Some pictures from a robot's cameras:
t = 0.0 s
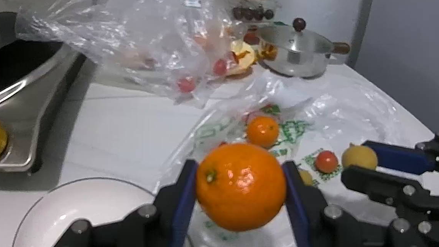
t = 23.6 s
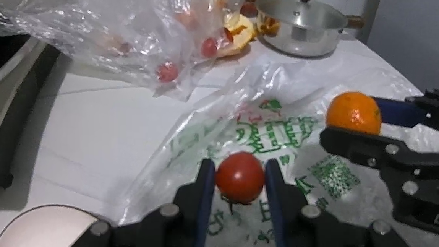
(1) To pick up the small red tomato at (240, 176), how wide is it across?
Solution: Just about 2.7 centimeters.
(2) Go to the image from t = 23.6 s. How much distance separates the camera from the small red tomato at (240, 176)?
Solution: Its depth is about 11.4 centimeters.
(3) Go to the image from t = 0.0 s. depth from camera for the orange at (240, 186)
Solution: 9.5 centimeters from the camera.
